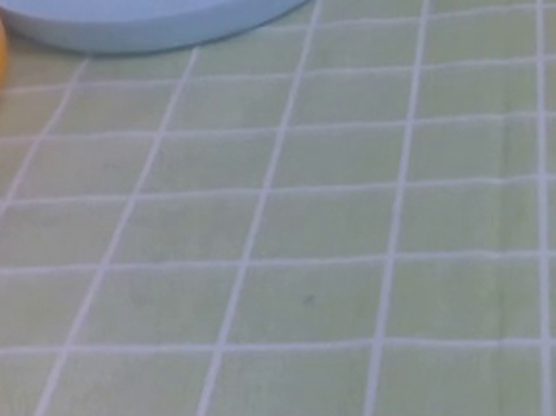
By my estimate, the spot at pixel column 360, row 75 is 45.3 centimeters from the camera.
The distance from the camera to the spot at pixel column 85, row 60 is 49.5 centimeters.
The depth at the spot at pixel column 358, row 193 is 38.8 centimeters.
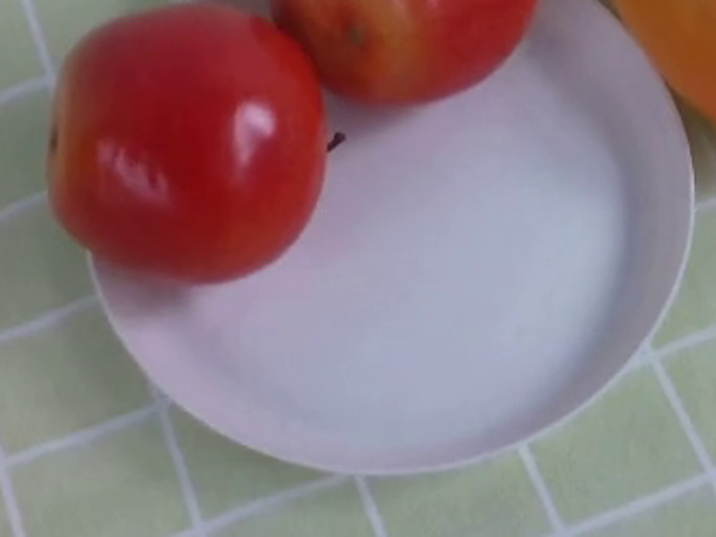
By my estimate, the spot at pixel column 42, row 84 is 45.8 centimeters from the camera.
The distance from the camera to the spot at pixel column 73, row 383 is 41.3 centimeters.
The depth at the spot at pixel column 315, row 273 is 42.0 centimeters.
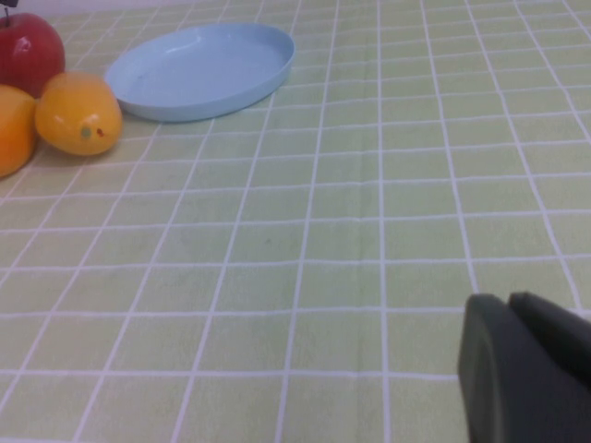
By my estimate, the spot at pixel column 32, row 58 is 51.3 centimeters from the camera.
The distance from the camera to the spot at pixel column 210, row 317 is 30.4 centimeters.
The depth at the spot at pixel column 92, row 365 is 28.7 centimeters.
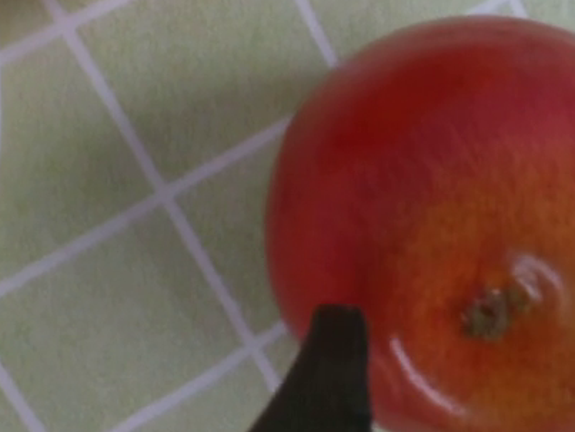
By my estimate, the spot at pixel column 271, row 84 is 19.0 centimeters from the camera.
The distance from the camera to the spot at pixel column 136, row 300 is 18.7 centimeters.
The depth at the spot at pixel column 510, row 315 is 13.0 centimeters.
